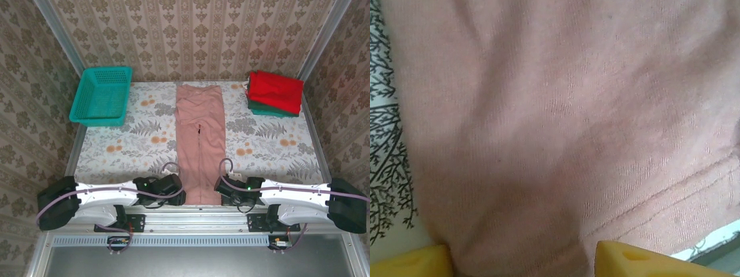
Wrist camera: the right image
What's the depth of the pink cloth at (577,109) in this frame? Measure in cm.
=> 10.0 centimetres
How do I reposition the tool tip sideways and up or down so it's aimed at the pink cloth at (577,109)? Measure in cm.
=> right: 1.8 centimetres, then up: 3.8 centimetres
